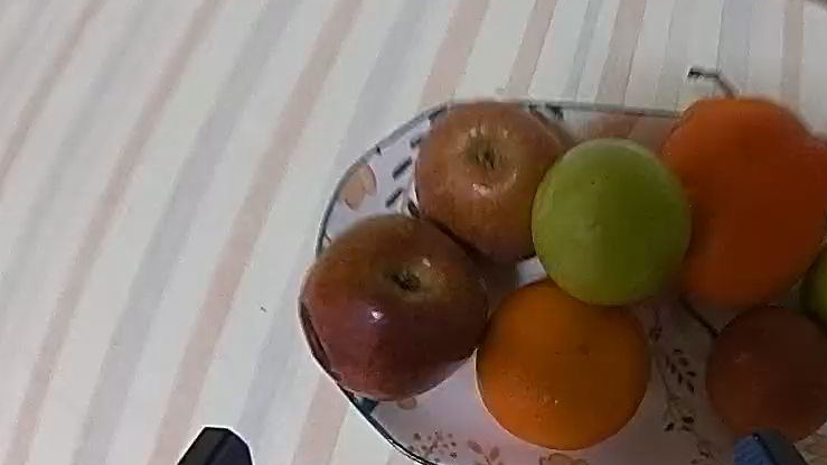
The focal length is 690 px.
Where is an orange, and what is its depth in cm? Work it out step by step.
Location: (563, 365)
Edge pixels: (483, 341), (643, 400)
Apparent size = √((643 − 483)² + (400 − 341)²) = 171 px
Real size ≈ 6.2 cm
Depth = focal length × real size / apparent size = 690 × 6.2 / 171 = 25.0 cm
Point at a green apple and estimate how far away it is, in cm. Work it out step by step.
Location: (608, 220)
Edge pixels: (611, 139), (611, 306)
Apparent size = 306 − 139 = 167 px
Real size ≈ 5.4 cm
Depth = focal length × real size / apparent size = 690 × 5.4 / 167 = 22.3 cm
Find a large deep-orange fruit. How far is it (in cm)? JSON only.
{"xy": [753, 202], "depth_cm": 23.3}
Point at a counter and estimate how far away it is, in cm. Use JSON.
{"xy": [124, 110], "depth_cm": 32.5}
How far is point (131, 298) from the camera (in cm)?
29.3
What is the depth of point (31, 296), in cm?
29.0
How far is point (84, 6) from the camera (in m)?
0.348
